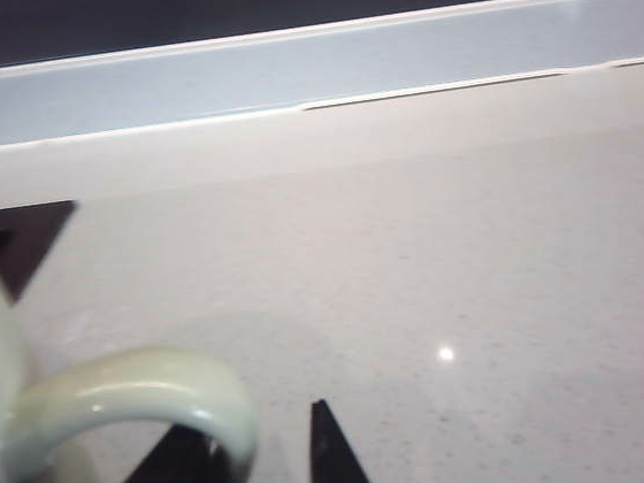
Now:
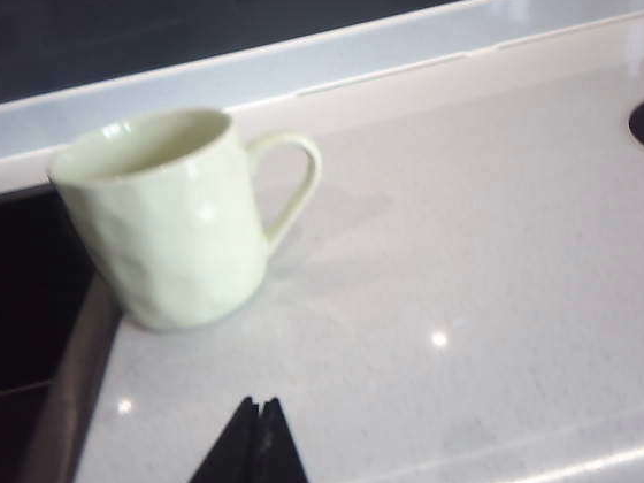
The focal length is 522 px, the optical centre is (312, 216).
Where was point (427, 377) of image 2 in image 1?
out of view
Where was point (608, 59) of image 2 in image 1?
out of view
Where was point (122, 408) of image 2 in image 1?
out of view
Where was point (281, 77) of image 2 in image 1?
[282, 80]
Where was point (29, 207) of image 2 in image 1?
out of view
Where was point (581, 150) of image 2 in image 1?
out of view
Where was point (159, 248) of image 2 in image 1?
out of view
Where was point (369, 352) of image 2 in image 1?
out of view
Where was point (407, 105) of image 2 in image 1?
[471, 149]
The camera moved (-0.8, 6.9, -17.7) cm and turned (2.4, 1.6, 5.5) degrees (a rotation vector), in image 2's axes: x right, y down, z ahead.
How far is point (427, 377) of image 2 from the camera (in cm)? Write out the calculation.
Match in image 1: out of view, so can't triangulate
Depth by eye: about 21.3 cm
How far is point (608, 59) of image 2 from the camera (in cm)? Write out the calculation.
Match in image 1: out of view, so can't triangulate
Depth by eye: about 50.2 cm
